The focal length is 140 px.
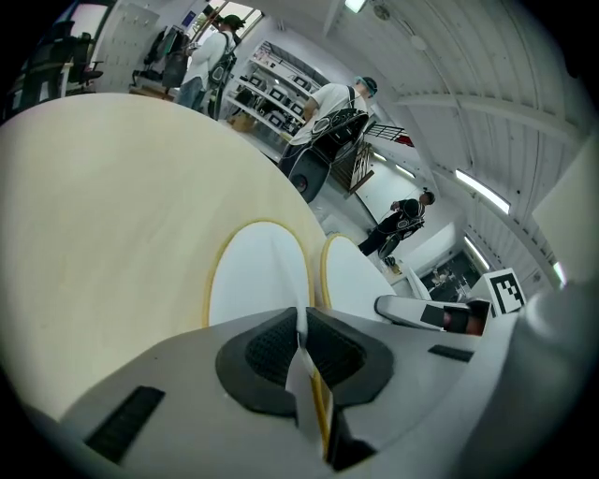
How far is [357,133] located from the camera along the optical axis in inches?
37.80

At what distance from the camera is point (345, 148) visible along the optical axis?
1.071m

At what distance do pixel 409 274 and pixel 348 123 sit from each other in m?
1.477

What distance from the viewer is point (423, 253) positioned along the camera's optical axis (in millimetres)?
3543

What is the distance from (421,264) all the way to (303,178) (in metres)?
5.056

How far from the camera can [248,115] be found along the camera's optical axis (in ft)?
6.593

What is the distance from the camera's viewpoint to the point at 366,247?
2.217 m

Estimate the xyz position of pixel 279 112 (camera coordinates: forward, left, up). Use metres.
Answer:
(2.065, 0.426, 2.311)

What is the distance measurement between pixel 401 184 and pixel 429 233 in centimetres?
230.0

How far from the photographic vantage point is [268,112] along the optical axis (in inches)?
81.08

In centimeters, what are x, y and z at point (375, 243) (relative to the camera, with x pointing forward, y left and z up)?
(212.0, -118.0, -9.1)

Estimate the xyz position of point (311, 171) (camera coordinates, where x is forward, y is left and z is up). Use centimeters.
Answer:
(115.7, -7.5, 58.0)

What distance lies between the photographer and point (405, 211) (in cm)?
175.3

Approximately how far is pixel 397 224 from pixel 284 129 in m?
2.625

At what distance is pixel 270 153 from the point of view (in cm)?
257.8

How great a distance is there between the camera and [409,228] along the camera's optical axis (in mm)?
1771
